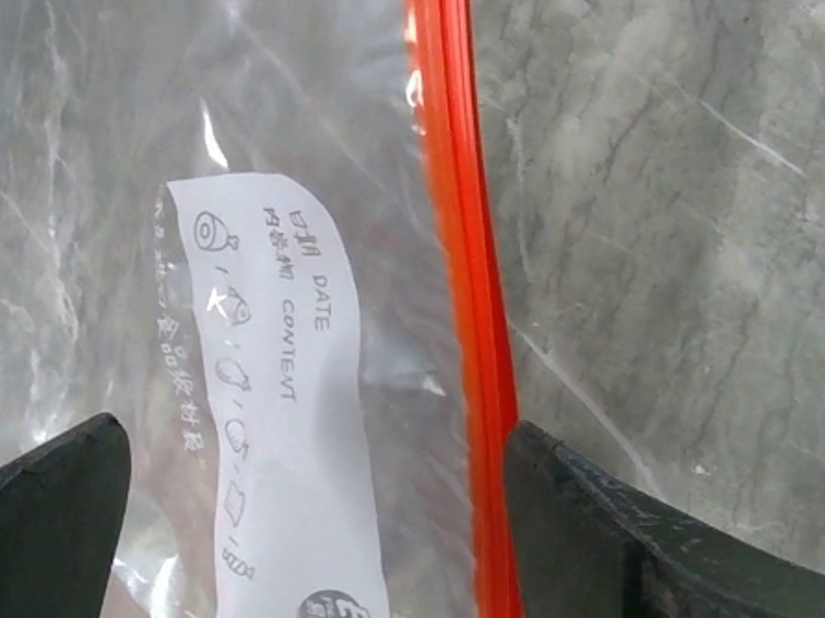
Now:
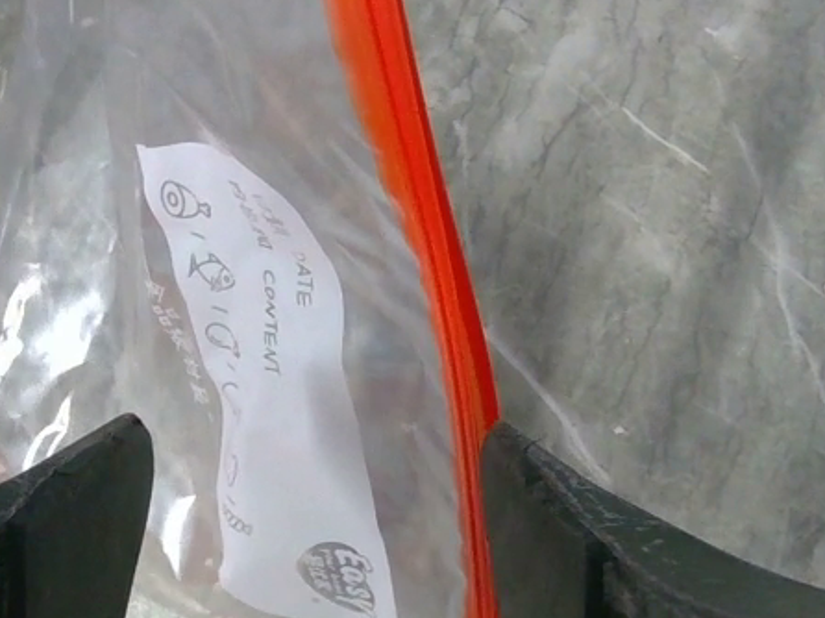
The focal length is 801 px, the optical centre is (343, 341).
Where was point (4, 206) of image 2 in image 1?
[24, 217]
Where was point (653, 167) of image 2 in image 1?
[739, 169]
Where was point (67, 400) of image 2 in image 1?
hidden
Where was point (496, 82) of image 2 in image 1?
[555, 74]
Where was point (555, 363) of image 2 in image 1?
[625, 394]
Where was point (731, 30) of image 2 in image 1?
out of view
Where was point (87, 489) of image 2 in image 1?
on the gripper
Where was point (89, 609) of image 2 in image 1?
on the gripper
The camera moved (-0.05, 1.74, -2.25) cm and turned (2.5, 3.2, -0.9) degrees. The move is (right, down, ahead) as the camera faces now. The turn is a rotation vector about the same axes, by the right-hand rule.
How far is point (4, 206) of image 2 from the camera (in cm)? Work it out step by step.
Same point in image 1: (24, 217)
Lens distortion: small
Corrected for the turn = (24, 217) rotated by (-2.5, -3.2, 0.9) degrees = (-25, 245)
Disparity in y = 245 - 206 = 39 px
Pixels from centre = 245 - 341 = -96 px
Depth = (focal length × move down - pixels from centre × move ahead) / disparity = (801 × 1.74 - (-96) × (-2.25)) / 39 = (1393.74 - 216) / 39 = 1177.74 / 39 = 30.2 cm
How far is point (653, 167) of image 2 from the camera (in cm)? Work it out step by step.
Same point in image 1: (739, 169)
Lens distortion: small
Corrected for the turn = (739, 169) rotated by (-2.5, -3.2, 0.9) degrees = (684, 215)
Disparity in y = 215 - 167 = 48 px
Pixels from centre = 215 - 341 = -126 px
Depth = (focal length × move down - pixels from centre × move ahead) / disparity = (801 × 1.74 - (-126) × (-2.25)) / 48 = (1393.74 - 283.5) / 48 = 1110.24 / 48 = 23.1 cm
